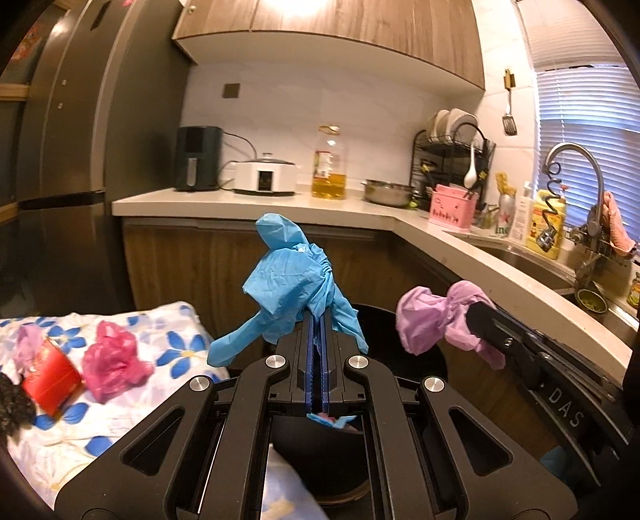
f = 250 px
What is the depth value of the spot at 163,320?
374 mm.
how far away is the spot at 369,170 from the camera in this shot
1259 mm.
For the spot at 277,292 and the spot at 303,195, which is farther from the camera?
The spot at 303,195.
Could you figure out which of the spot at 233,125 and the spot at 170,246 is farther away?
The spot at 233,125.
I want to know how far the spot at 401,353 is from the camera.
327 mm.
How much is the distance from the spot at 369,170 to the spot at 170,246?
1046 mm.
